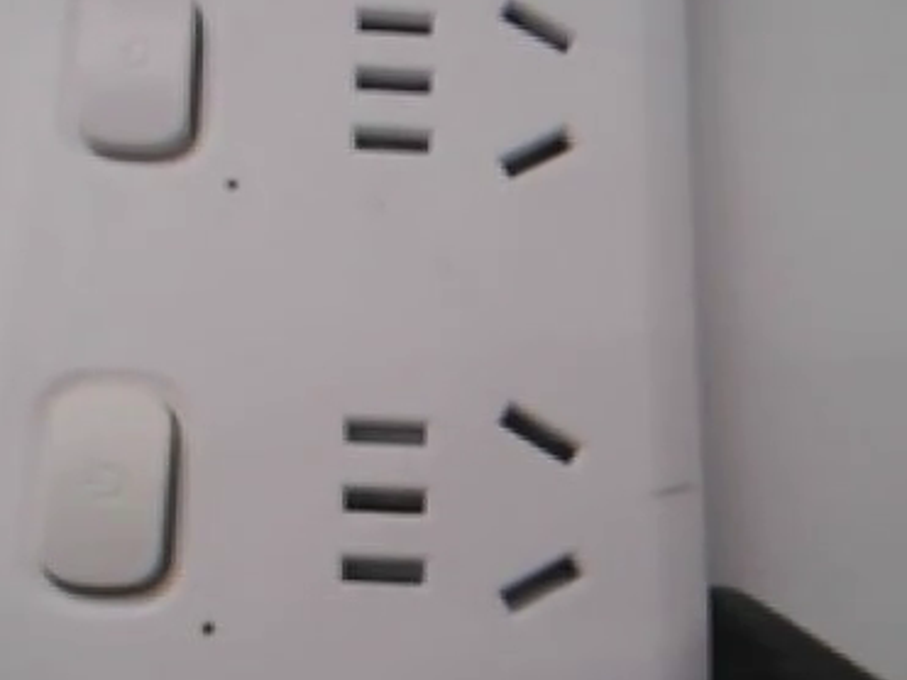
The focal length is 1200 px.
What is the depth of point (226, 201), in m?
0.111
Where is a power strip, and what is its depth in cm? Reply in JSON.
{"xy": [321, 573], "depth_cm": 10.2}
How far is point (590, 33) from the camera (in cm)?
11.9
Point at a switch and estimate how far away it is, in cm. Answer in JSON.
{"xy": [138, 18], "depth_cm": 11.6}
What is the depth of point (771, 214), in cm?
15.0
